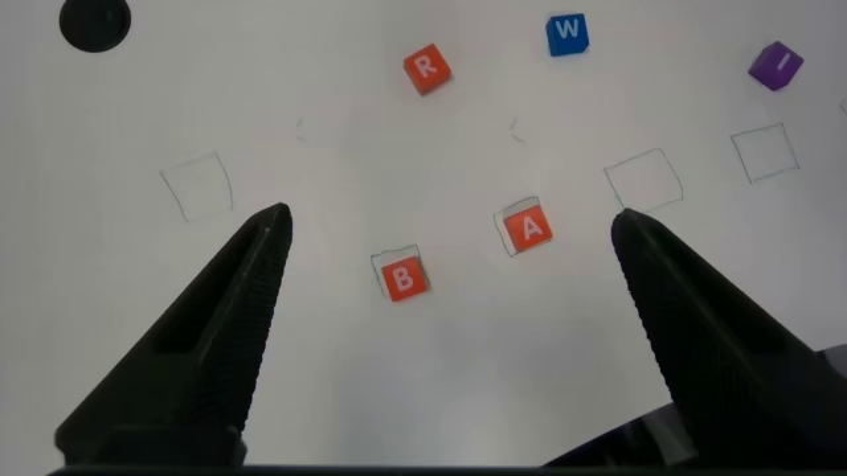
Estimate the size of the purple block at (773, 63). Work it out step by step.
Real size ≈ 3.4 cm
Edge pixels: (759, 54), (792, 77)
Apparent size = √((792 − 759)² + (77 − 54)²) = 40 px
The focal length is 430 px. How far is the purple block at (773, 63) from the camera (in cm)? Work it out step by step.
Distance from the camera = focal length × real size / apparent size = 430 × 3.4 / 40 = 36.5 cm
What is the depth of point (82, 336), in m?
0.343
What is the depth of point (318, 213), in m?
0.360
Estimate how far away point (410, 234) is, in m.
0.362
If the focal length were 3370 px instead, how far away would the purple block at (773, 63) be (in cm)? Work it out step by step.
Distance from the camera = focal length × real size / apparent size = 3370 × 3.4 / 40 = 286.4 cm
